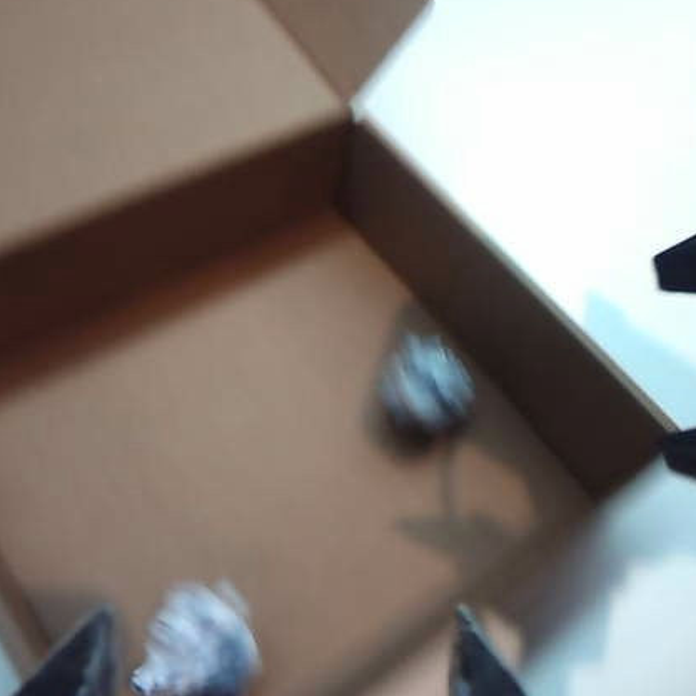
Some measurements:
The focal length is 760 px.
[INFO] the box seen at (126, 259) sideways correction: 8 cm to the left.
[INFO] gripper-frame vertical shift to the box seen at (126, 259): 4 cm down.
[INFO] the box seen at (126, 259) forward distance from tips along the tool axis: 21 cm.
